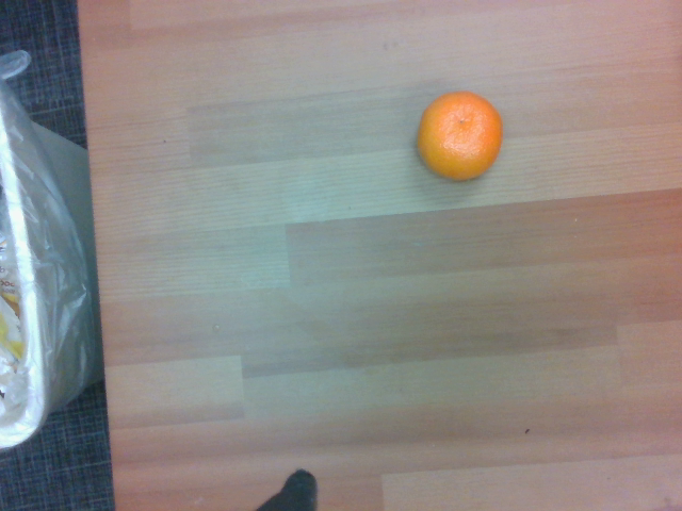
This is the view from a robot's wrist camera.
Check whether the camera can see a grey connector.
No.
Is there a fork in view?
No.
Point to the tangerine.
(458, 136)
